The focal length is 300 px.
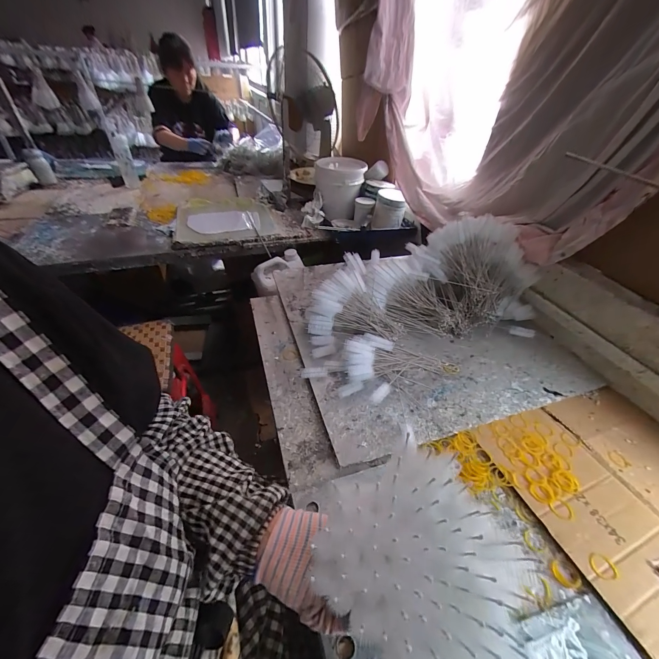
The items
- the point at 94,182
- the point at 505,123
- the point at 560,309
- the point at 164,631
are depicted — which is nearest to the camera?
the point at 164,631

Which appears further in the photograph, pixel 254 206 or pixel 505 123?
pixel 254 206

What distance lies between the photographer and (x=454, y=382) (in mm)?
596

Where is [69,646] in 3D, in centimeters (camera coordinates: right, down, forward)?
(-15.0, 18.2, 17.1)

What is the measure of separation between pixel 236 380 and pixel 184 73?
1373mm

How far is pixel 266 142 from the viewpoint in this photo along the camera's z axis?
185.7 cm

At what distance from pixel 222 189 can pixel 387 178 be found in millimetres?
721

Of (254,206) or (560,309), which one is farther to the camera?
(254,206)

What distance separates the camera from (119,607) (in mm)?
194

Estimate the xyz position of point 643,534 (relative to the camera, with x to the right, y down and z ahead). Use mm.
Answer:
(430, 281, 408)

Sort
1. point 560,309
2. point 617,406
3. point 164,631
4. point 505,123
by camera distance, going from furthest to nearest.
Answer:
point 505,123 → point 560,309 → point 617,406 → point 164,631

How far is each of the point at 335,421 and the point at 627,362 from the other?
0.559 m

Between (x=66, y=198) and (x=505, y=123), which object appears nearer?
(x=505, y=123)

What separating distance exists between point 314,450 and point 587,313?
63.6 centimetres

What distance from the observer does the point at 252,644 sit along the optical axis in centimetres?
35.6

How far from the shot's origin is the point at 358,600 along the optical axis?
0.673 feet

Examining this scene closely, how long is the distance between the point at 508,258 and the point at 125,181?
1443mm

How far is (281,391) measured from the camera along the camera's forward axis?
57.2cm

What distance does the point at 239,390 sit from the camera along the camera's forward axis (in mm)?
1372

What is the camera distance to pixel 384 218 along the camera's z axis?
42.39 inches

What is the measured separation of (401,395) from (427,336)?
0.603ft

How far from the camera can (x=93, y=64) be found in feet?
5.672

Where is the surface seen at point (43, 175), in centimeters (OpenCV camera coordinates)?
(-111.7, -60.0, 116.2)
